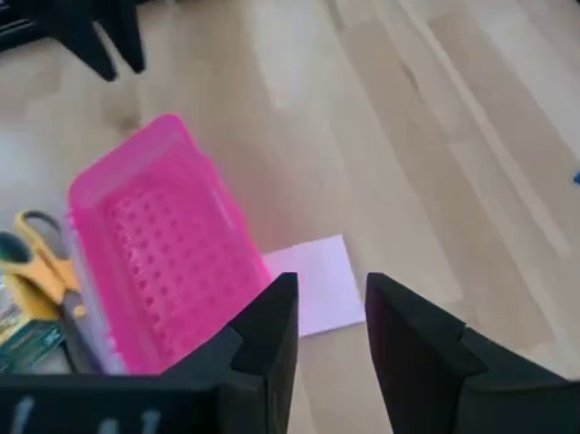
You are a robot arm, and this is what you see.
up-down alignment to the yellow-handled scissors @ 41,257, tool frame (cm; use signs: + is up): -9.7
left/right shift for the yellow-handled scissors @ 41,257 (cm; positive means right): -23.0
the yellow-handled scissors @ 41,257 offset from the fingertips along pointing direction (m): 0.231
